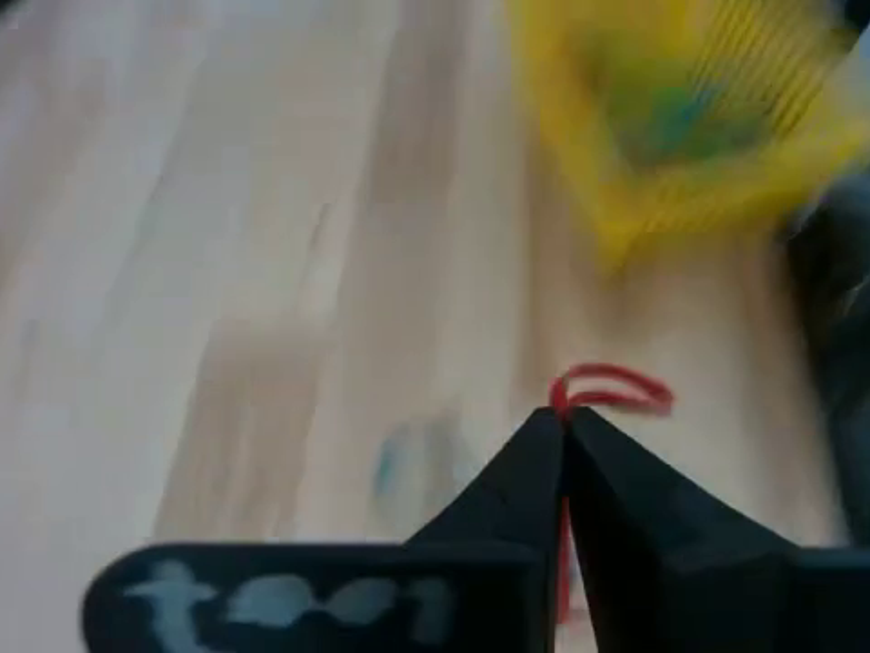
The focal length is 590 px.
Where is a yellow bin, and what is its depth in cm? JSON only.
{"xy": [722, 75], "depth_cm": 28.8}
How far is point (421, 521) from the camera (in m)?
0.193
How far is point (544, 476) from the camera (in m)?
0.077
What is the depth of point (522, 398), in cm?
21.4
